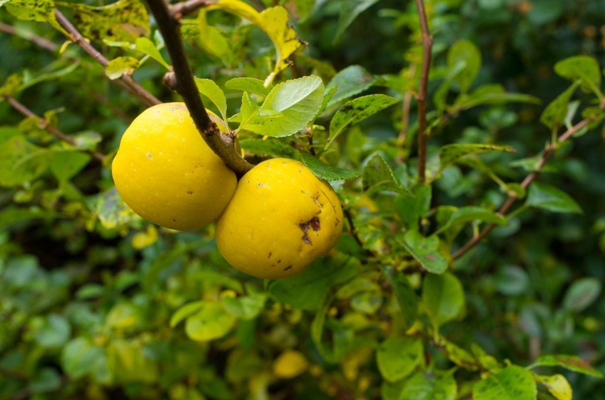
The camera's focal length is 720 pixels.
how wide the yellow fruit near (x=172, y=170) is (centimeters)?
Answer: 4.5 cm
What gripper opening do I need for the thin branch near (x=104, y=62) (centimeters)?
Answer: 0.3 cm
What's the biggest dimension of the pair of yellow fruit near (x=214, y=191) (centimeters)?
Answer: 8.6 cm
